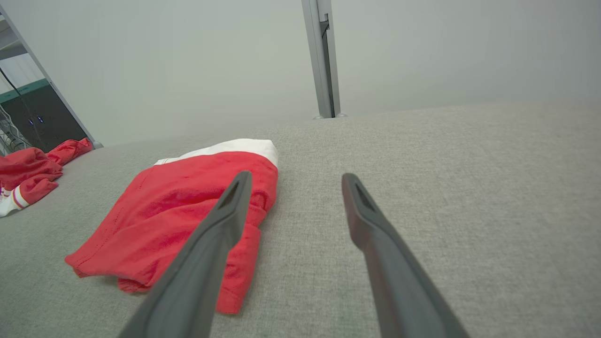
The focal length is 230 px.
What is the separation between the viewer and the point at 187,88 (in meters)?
0.726

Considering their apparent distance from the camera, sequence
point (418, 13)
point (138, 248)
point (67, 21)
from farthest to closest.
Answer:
point (67, 21) → point (418, 13) → point (138, 248)

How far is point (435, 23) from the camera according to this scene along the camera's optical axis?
510 mm

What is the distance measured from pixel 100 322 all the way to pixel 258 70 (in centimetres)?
62.6

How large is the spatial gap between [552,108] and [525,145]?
5.31 inches

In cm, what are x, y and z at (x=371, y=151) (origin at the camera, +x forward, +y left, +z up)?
(27.7, -8.8, 1.8)

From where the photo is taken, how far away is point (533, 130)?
25.7cm

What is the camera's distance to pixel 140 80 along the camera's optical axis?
0.739 m

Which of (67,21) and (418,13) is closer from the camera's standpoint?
(418,13)

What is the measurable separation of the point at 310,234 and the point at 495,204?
6.07 inches

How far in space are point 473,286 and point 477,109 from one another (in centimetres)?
29.8

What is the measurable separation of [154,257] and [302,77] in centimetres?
58.8

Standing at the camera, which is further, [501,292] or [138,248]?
[138,248]

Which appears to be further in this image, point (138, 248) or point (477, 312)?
point (138, 248)

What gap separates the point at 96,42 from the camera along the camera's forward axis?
687 mm

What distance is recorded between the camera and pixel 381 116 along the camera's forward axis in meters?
0.374

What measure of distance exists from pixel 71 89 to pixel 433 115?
3.840 ft

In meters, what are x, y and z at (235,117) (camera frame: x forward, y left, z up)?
(0.752, 0.209, 0.161)

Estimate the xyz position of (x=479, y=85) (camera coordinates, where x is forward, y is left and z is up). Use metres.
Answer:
(0.560, -0.452, 0.203)

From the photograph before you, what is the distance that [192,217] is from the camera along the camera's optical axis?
6.89 inches

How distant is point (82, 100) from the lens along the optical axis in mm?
833

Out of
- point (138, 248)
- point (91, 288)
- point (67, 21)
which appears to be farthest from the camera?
point (67, 21)

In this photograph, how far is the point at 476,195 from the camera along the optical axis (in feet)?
0.632
